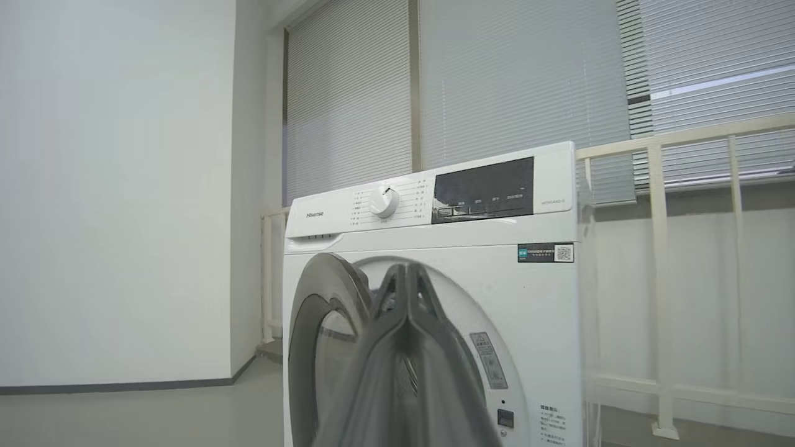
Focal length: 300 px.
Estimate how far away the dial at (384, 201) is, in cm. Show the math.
Physical span ≈ 5.0 cm
Edge pixels: (371, 193), (396, 209)
Span in pixels = √((396 - 371)² + (209 - 193)²) = 30 px
Depth = focal length · physical span / span in pixels = 300 · 5.0 / 30 = 50.0 cm
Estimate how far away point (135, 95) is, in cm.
141.4
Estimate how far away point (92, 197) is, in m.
1.336
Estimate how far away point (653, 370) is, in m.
0.818
